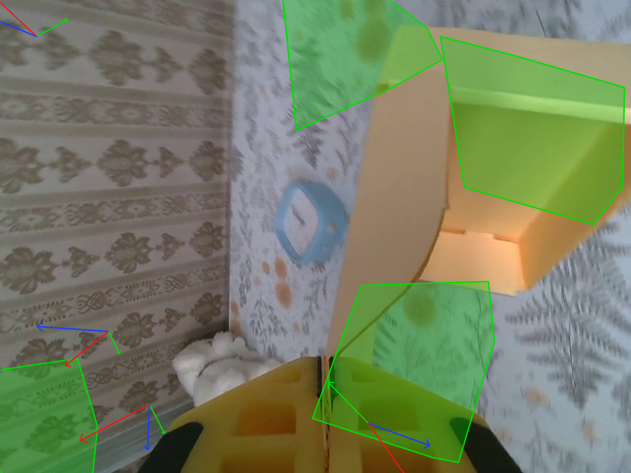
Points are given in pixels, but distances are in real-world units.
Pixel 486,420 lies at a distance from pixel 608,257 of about 19.8 centimeters.
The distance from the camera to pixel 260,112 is 56.4 centimeters.
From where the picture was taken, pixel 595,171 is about 18.7 centimeters away.
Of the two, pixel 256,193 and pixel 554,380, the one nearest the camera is pixel 554,380.
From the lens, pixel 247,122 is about 59.1 centimeters away.
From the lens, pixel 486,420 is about 37.9 centimeters away.
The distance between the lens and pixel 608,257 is 28.7 centimeters.
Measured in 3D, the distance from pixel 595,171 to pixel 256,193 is 47.8 centimeters.
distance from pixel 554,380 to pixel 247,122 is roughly 50.7 centimeters
